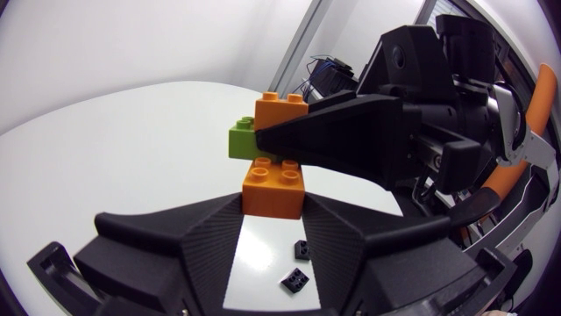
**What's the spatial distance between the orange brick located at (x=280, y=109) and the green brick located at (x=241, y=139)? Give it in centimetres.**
approximately 3.0 centimetres

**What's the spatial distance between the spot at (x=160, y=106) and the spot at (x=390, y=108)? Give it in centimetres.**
approximately 55.7 centimetres

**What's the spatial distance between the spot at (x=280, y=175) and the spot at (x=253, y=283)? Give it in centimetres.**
approximately 24.8 centimetres

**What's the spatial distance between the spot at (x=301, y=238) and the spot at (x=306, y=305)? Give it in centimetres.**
approximately 13.7 centimetres

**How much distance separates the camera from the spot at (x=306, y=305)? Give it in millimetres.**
approximately 241 millimetres

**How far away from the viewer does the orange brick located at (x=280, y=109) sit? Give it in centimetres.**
approximately 11.5 centimetres

